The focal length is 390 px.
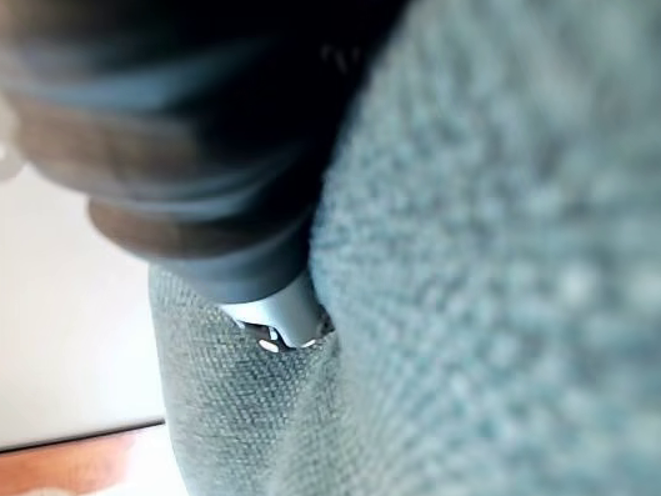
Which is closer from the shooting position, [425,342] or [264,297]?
[425,342]

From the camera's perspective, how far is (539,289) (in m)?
0.037

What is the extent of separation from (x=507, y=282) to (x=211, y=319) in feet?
0.244

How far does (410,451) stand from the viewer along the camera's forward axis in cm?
5.1

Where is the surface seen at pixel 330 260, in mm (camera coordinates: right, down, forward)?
(0, 2, 71)

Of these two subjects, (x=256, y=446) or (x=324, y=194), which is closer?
(x=324, y=194)

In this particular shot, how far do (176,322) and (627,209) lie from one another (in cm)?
9.8

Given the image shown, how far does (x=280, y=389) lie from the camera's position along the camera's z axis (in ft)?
0.290

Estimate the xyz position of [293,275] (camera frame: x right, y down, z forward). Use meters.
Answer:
(-0.007, 0.005, 0.076)

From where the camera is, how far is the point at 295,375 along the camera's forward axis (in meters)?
0.087

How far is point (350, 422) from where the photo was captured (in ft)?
0.221

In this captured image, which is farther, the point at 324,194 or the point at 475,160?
the point at 324,194

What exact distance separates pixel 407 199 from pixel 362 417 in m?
0.038

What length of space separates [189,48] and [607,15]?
39 millimetres

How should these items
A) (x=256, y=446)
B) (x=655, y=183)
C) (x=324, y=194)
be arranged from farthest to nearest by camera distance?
(x=256, y=446) → (x=324, y=194) → (x=655, y=183)

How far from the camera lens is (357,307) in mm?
63

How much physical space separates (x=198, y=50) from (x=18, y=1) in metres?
0.016

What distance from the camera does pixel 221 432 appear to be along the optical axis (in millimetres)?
103

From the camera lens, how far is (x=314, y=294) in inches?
3.24

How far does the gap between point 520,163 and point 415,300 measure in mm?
20

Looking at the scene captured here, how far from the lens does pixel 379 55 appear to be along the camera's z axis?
0.183ft

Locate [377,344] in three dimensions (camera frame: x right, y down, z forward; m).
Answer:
(0.007, 0.014, 0.056)

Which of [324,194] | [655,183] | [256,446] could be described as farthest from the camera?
[256,446]
